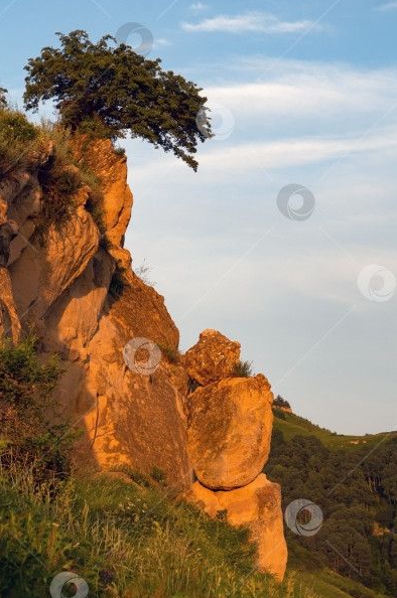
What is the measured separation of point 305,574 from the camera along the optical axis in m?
58.7

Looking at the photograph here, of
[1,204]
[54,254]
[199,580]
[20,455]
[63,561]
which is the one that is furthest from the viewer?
[54,254]

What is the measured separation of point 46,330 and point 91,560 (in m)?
11.0

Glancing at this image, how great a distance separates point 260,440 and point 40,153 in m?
11.1

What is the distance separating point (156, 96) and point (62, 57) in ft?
10.4

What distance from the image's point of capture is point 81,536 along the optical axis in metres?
8.88

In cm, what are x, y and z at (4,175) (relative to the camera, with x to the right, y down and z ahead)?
(-372, -237, 1522)

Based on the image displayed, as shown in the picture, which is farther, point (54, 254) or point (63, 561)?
point (54, 254)

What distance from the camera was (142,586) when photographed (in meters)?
8.19

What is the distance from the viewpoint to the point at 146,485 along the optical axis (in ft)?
60.9

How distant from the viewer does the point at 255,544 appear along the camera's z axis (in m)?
21.5

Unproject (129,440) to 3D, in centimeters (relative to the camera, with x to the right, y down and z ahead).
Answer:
(-171, 351, 1973)

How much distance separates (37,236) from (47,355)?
274 centimetres

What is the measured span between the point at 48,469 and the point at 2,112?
27.2 ft

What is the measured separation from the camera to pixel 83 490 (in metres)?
12.3

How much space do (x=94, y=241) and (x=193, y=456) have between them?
24.2 ft

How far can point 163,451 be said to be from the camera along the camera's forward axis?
21.0 metres

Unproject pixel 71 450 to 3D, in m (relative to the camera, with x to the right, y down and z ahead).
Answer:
(-2.02, 2.40, 12.62)

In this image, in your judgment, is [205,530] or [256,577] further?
[205,530]

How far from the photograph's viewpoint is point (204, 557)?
44.0ft

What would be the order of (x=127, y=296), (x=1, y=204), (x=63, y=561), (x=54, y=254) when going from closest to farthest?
(x=63, y=561), (x=1, y=204), (x=54, y=254), (x=127, y=296)

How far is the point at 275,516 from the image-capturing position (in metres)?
22.9
